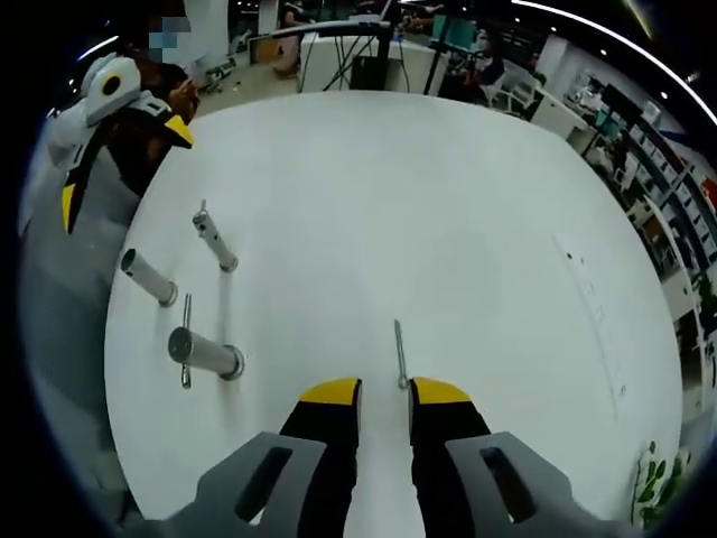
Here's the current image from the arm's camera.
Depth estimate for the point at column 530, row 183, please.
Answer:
31.8cm
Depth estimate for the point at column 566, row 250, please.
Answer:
25.2cm
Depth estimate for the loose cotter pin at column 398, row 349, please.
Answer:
16.8cm
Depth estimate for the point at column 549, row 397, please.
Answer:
15.5cm
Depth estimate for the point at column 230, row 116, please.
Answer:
32.7cm
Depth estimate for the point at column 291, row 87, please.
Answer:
227.0cm
